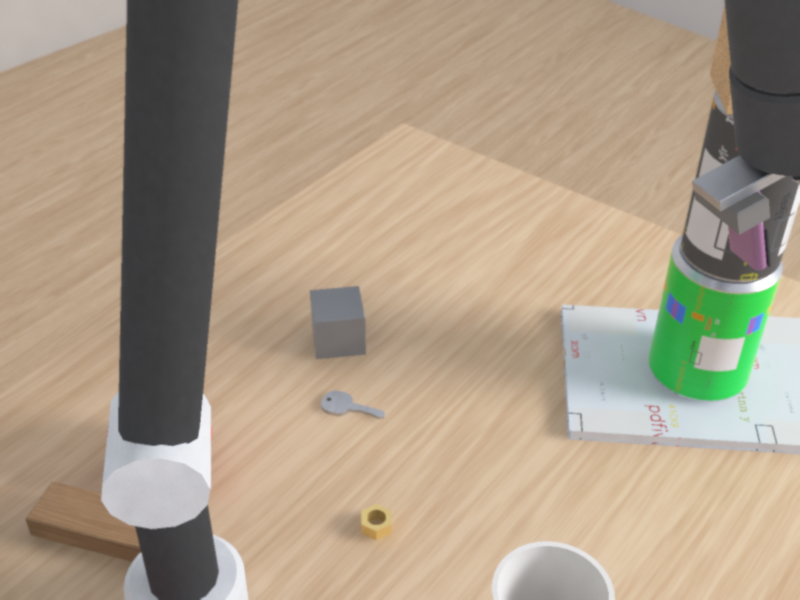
Q1. How far is the nut at [378, 515] from me, looking through this camera, in centimetres?
A1. 69.6

Q2. How far is the can at [708, 330] from me, looking through this camera, in centimetres?
A2. 72.5

Q3. How far is the cube at [338, 322] from me, looking through this camera, in centimetres?
A3. 79.4

Q4. How far is the key at [346, 405] from me, looking through this camera, in centimetres?
A4. 77.3

Q5. How far is the surface at [324, 203] from me, looking through this camera, in centimetres?
A5. 97.6

